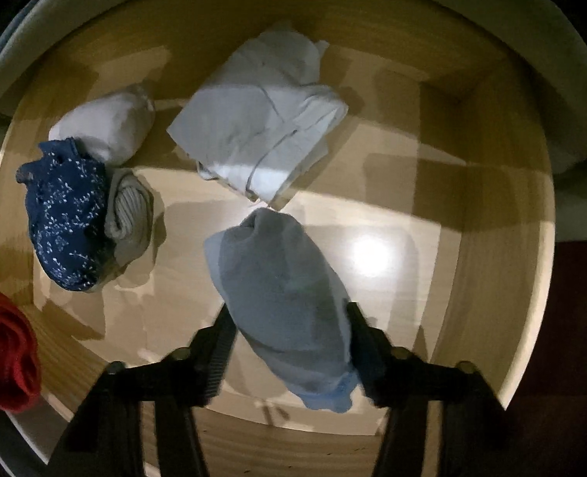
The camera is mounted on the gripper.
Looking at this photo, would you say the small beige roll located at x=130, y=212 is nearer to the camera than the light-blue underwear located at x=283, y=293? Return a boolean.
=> False
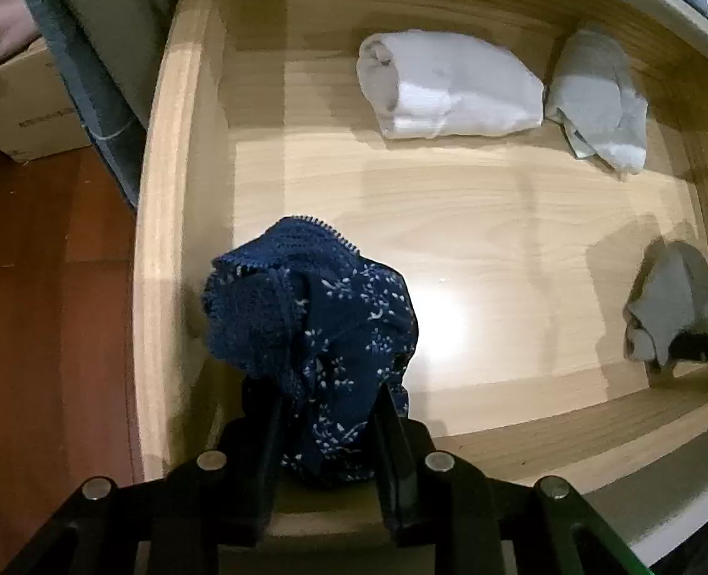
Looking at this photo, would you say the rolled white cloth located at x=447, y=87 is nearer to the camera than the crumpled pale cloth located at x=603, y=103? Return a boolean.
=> True
